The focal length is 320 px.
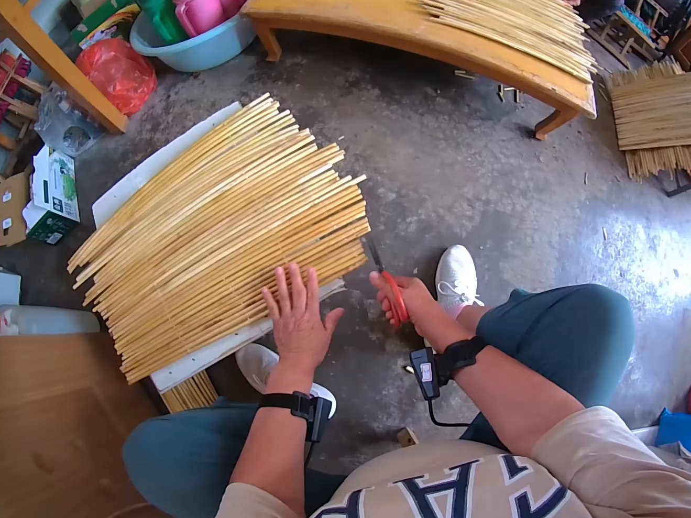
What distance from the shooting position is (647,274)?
2.502 feet

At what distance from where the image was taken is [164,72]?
0.837m

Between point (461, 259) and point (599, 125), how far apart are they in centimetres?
83.6

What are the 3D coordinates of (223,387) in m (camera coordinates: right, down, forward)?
(-0.295, 0.306, 0.692)

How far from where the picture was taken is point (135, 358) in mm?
484

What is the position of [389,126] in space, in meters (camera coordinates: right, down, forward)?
(0.118, -0.363, 0.820)

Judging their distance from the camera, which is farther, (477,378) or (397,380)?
(397,380)

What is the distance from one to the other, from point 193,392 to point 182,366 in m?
0.223

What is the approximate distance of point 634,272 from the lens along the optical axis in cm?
76.2

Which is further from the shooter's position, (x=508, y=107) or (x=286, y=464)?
(x=508, y=107)

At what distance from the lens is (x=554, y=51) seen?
0.585 metres

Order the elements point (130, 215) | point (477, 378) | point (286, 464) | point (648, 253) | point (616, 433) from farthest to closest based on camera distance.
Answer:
1. point (648, 253)
2. point (130, 215)
3. point (477, 378)
4. point (286, 464)
5. point (616, 433)

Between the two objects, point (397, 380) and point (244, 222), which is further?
point (397, 380)

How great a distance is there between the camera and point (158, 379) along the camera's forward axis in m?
0.491

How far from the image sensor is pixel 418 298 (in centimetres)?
43.9

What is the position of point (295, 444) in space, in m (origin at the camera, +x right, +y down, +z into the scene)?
(-0.065, 0.232, 0.352)

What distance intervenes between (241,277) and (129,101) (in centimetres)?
79.5

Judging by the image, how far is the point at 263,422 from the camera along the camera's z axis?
364mm

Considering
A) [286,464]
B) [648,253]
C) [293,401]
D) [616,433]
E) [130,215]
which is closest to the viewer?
[616,433]

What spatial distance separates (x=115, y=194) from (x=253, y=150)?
32.8 cm

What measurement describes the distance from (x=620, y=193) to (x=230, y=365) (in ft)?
4.344

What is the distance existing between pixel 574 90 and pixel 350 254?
713 mm

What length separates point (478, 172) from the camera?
0.803m
